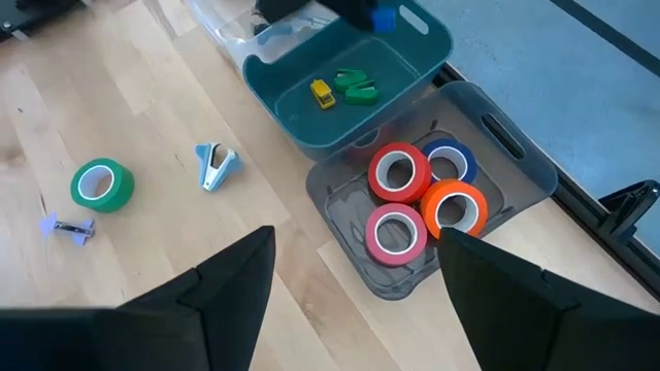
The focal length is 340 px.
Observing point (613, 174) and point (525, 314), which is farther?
point (613, 174)

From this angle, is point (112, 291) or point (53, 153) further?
point (53, 153)

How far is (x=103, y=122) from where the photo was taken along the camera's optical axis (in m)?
0.443

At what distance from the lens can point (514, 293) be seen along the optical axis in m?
0.070

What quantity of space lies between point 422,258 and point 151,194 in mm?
323

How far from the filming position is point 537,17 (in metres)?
1.423

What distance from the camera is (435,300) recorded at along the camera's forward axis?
341mm

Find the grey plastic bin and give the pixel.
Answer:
(516, 166)

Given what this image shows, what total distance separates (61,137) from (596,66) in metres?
1.723

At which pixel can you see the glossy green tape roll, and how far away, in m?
[102,186], 0.397 m

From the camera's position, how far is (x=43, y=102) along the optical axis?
0.460m

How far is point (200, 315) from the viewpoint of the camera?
2.26 inches

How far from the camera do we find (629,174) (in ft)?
3.861

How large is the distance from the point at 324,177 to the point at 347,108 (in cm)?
9.8

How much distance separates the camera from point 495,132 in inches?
13.14

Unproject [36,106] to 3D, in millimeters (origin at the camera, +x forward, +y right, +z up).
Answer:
(459, -405, 107)

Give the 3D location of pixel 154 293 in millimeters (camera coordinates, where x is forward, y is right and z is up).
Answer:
(63, -33, -21)

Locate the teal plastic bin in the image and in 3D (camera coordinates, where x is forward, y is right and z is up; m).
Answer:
(418, 51), at (0.402, 0.107, 0.160)

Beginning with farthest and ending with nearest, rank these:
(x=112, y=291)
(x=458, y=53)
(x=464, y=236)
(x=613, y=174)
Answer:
(x=458, y=53)
(x=613, y=174)
(x=112, y=291)
(x=464, y=236)

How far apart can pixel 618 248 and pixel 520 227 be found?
3.57 inches
